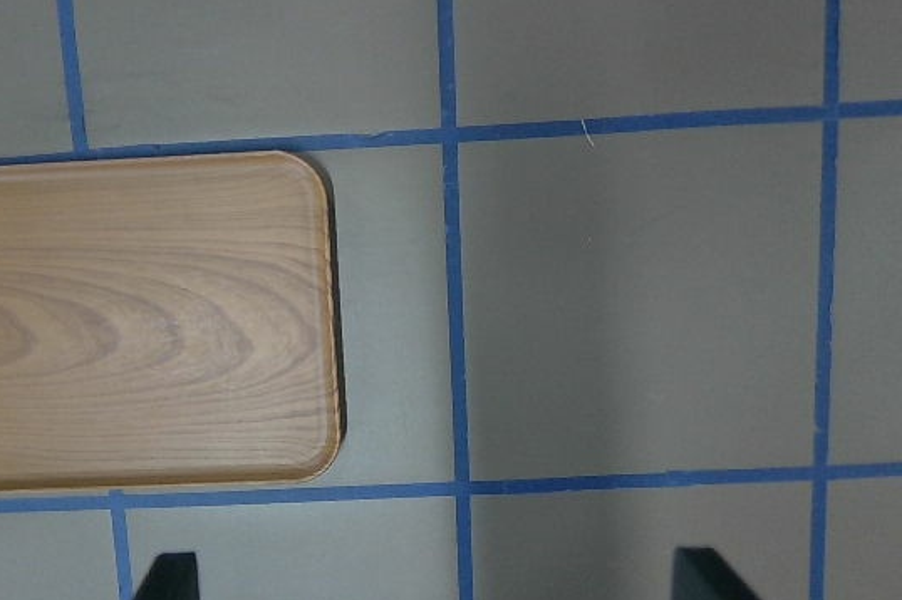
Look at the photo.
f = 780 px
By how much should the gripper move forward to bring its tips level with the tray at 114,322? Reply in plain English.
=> The gripper's remaining advance to be level with the tray at 114,322 is 14.5 in.
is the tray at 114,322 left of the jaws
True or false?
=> true
